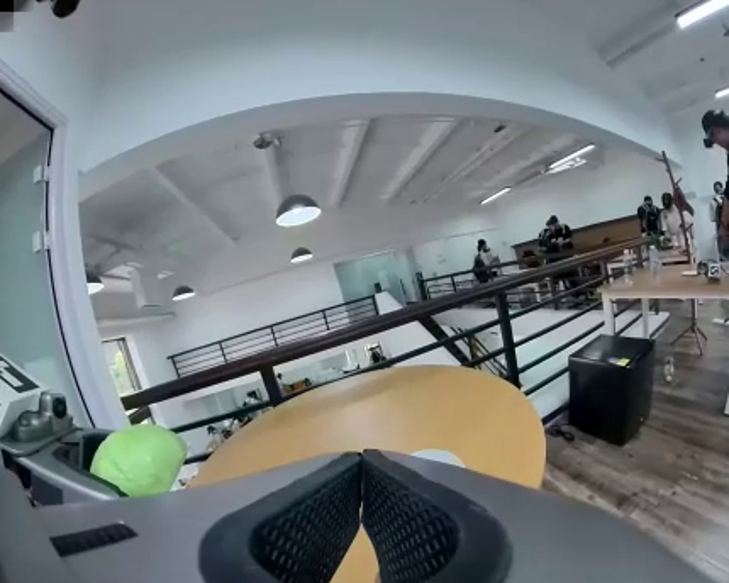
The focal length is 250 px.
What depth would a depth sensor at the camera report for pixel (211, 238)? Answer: Its depth is about 19.1 feet.
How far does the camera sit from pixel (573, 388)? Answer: It's roughly 3.9 feet from the lens.
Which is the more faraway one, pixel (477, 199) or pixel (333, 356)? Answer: Pixel (477, 199) is the more distant one.
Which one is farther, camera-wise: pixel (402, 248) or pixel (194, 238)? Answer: It's pixel (402, 248).
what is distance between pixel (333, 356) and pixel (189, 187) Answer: Somewhere around 17.0 feet.
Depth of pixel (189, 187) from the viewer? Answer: Pixel (189, 187) sits about 12.3 feet away.
